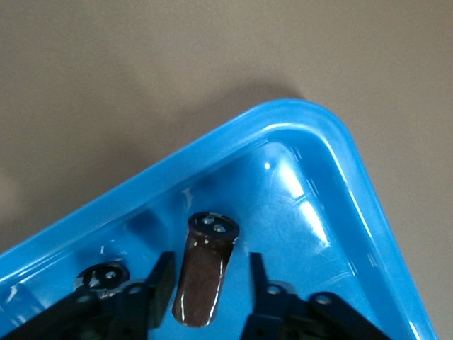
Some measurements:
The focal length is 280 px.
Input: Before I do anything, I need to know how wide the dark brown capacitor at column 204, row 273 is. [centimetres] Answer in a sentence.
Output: A gripper closing on the dark brown capacitor at column 204, row 273 needs an opening of about 2.3 centimetres.
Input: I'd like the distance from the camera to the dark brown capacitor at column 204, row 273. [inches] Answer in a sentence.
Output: Measured from the camera, the dark brown capacitor at column 204, row 273 is 5.7 inches away.
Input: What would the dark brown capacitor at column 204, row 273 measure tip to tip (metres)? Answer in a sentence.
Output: The longest side of the dark brown capacitor at column 204, row 273 is approximately 0.064 metres.
